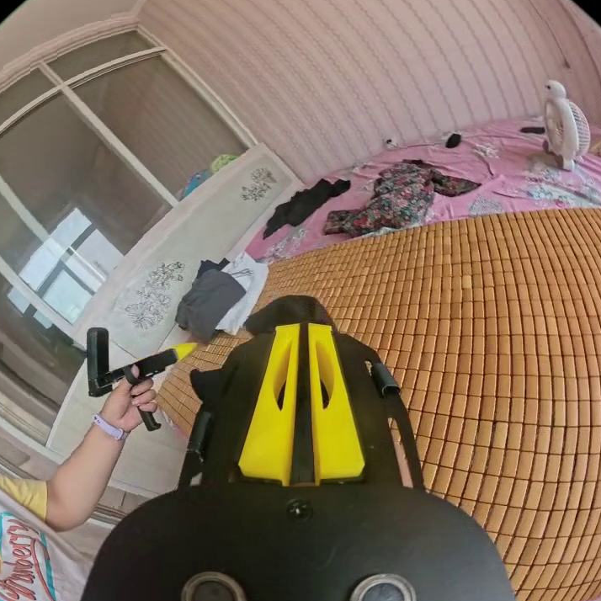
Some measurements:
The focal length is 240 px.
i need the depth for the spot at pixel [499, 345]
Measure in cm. Maybe 31.6 centimetres.
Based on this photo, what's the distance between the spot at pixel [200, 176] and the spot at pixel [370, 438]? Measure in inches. Around 76.6 inches.
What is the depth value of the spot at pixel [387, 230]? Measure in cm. Around 75.6 centimetres.
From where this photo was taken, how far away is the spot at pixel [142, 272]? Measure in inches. The camera is 42.1 inches from the spot at pixel [142, 272].
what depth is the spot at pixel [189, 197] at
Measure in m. Estimated at 1.305 metres.
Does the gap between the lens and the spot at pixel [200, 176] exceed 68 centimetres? Yes.
